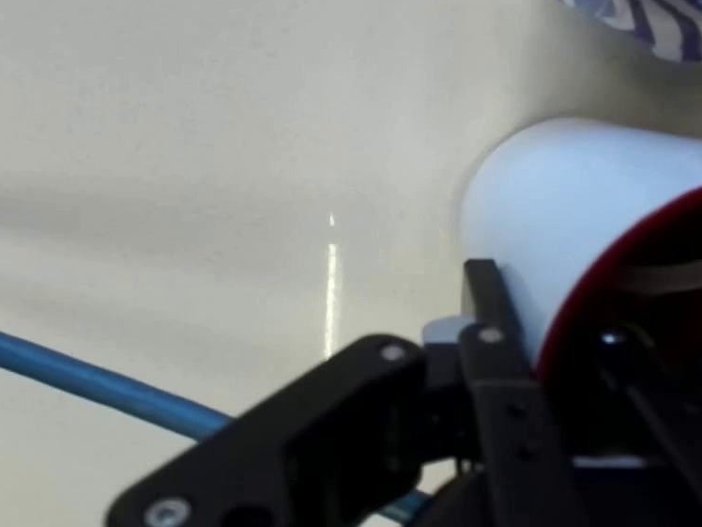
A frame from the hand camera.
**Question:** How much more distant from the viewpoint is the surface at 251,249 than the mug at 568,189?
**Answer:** approx. 3.2in

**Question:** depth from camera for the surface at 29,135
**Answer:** approx. 8.4in

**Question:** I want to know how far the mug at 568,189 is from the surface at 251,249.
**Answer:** approx. 4.6in

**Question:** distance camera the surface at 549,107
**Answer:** approx. 8.8in

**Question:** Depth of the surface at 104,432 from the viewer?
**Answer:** approx. 10.0in

